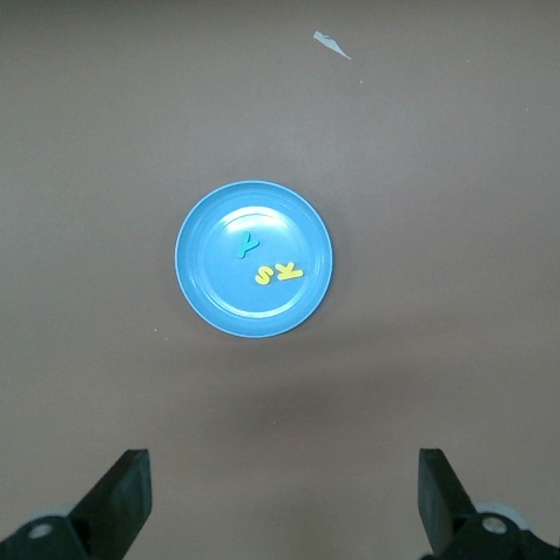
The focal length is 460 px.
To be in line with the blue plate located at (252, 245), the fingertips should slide 7 centimeters to the left.
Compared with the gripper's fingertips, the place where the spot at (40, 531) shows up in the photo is lower.
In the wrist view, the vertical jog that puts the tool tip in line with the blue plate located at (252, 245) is 8 centimeters up.
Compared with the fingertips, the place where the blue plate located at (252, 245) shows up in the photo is higher.
